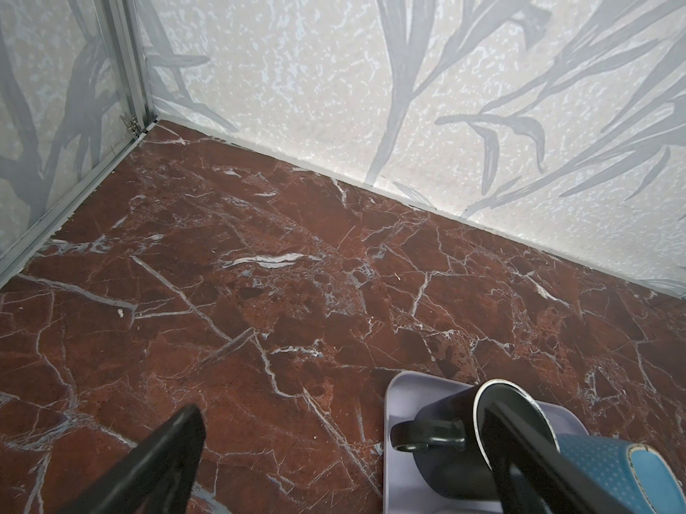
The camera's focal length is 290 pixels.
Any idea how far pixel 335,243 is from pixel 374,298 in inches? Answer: 3.6 inches
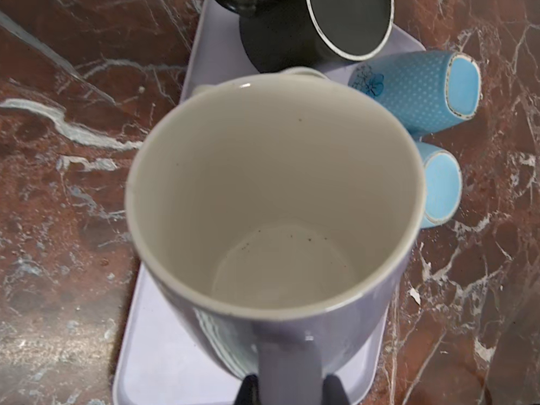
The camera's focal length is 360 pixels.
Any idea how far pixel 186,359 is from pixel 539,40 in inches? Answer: 25.9 inches
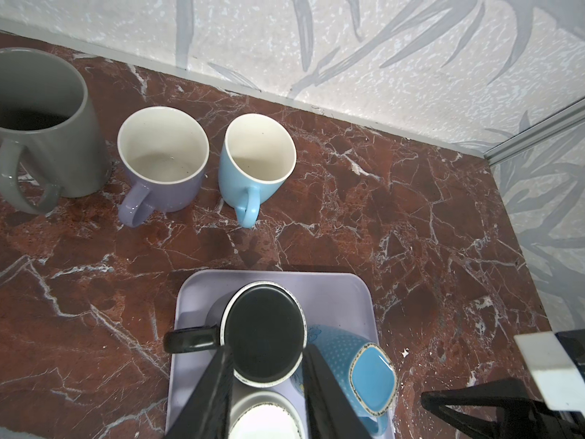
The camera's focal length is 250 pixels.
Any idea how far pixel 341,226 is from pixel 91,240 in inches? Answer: 13.5 inches
